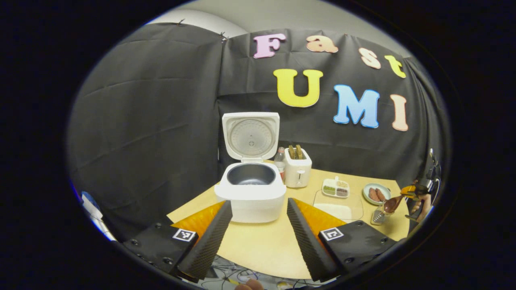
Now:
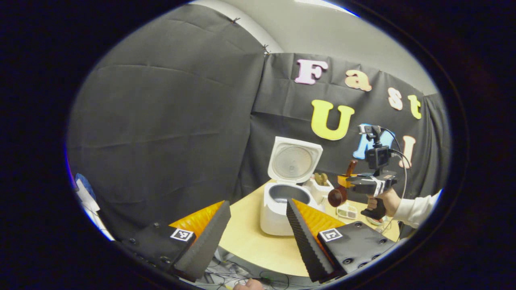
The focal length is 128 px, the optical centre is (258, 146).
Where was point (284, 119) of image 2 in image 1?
[249, 96]
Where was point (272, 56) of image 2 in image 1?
[229, 41]
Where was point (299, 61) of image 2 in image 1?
[255, 38]
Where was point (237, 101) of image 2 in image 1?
[198, 90]
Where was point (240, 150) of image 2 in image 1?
[214, 137]
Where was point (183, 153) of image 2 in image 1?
[155, 150]
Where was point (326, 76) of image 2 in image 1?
[285, 46]
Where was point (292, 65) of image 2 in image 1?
[249, 44]
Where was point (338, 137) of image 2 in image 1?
[310, 103]
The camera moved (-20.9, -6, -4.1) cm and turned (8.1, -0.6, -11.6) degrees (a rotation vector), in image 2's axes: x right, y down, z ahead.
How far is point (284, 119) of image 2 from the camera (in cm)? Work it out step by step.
Same point in image 1: (249, 96)
Lens distortion: too large to triangulate
Depth ≈ 109.6 cm
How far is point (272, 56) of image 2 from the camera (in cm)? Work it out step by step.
Same point in image 1: (229, 41)
Lens distortion: too large to triangulate
Depth ≈ 112.5 cm
